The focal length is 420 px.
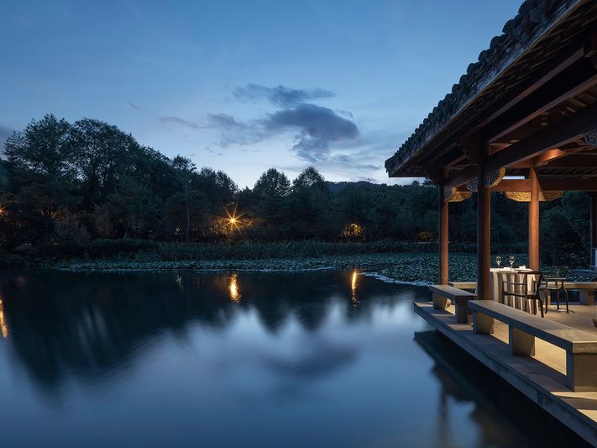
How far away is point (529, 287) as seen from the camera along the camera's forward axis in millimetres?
6720

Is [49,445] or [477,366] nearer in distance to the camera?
[49,445]

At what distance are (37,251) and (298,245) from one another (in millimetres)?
15894

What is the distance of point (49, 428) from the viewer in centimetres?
430

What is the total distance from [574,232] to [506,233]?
1785cm

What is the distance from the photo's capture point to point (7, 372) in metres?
6.18

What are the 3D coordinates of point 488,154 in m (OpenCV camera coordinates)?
(2.72, -1.00, 5.95)

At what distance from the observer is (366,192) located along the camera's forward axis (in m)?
39.4

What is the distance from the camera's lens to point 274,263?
74.4ft

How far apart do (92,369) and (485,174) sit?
20.5 ft

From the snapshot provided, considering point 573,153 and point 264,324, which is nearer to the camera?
point 573,153

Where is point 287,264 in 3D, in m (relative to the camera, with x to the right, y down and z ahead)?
(-0.55, 2.11, 22.20)

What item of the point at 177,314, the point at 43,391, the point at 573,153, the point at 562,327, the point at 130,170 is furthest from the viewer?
the point at 130,170

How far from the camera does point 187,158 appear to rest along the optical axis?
143 ft

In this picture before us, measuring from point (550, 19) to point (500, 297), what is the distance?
502cm

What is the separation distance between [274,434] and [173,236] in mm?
33968

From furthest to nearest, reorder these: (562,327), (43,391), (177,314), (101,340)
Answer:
(177,314) → (101,340) → (43,391) → (562,327)

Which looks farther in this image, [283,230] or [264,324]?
[283,230]

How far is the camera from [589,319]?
5907 millimetres

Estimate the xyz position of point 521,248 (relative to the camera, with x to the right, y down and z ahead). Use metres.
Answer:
(16.90, 1.85, 31.49)

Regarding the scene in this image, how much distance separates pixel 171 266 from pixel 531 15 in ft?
70.4

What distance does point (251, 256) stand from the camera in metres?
25.6

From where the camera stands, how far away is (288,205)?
114 feet
